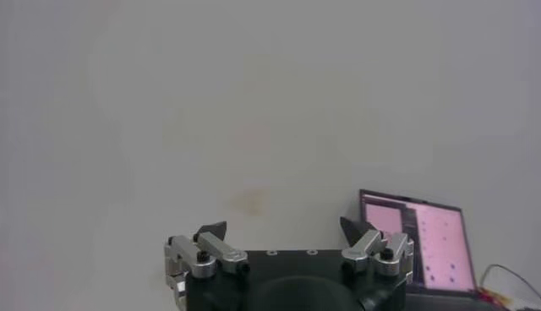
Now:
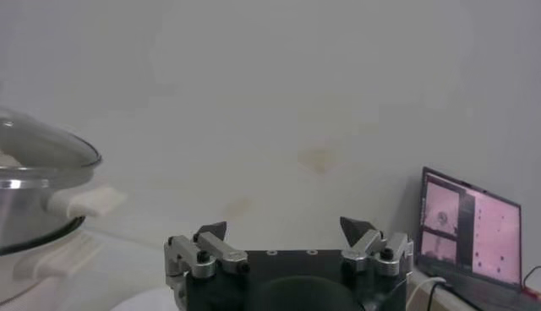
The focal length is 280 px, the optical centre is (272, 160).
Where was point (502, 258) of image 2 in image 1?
[453, 266]
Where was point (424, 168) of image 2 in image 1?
[360, 191]
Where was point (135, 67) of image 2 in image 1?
[34, 138]
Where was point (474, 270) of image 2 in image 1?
[428, 286]
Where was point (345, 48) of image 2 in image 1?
[260, 86]
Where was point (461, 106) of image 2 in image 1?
[385, 123]
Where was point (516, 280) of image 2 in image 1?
[471, 286]
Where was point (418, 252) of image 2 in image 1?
hidden
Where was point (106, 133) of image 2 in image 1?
[3, 215]
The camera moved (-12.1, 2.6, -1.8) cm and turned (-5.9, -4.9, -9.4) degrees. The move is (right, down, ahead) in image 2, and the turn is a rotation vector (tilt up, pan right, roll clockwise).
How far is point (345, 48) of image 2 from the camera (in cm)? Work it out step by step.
Match in image 1: (260, 86)
Lens distortion: small
Corrected for the turn = (260, 86) rotated by (5.9, 4.9, 9.4) degrees = (299, 55)
Shift in x = 299 - 345 = -46 px
Pixels from centre = 299 - 272 = 27 px
Depth = (focal length * move right - pixels from centre * move ahead) / shift = (280 * (-12.1) - 27 * (-1.8)) / (-46) = (-3388 - (-48.6)) / (-46) = -3339.4 / (-46) = 72.6 cm
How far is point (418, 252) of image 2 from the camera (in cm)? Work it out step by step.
Match in image 1: hidden, so can't triangulate
Estimated depth ≈ 67.5 cm
